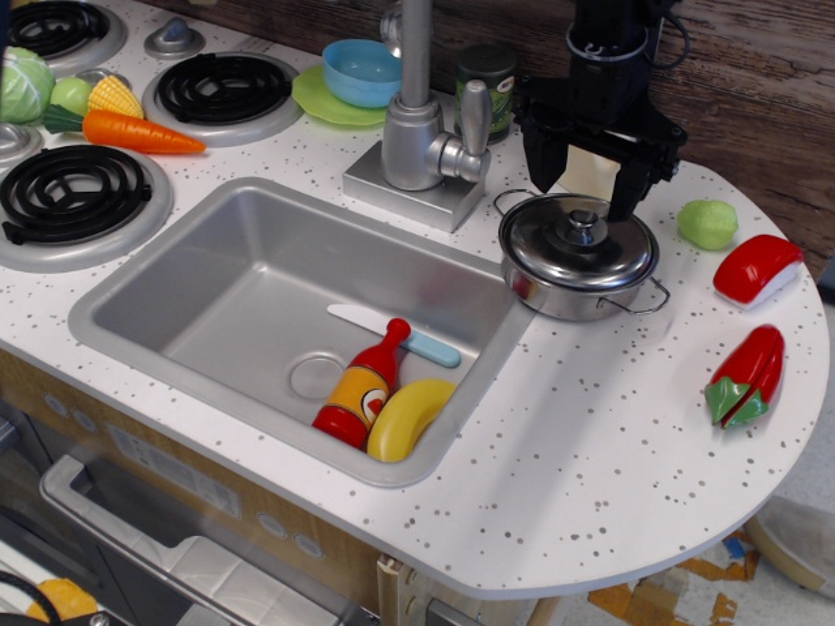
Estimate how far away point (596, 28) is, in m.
0.391
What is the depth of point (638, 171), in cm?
43.2
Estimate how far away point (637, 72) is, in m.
0.421
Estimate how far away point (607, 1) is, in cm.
37.7
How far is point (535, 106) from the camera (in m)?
0.460
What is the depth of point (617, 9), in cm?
37.6
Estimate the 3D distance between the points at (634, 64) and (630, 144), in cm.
4.8
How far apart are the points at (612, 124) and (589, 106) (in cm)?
1.6
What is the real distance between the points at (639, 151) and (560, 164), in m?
0.073
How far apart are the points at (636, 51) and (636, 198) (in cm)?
8.7
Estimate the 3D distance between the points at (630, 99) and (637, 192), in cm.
5.1
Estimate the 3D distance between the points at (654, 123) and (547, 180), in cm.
8.4
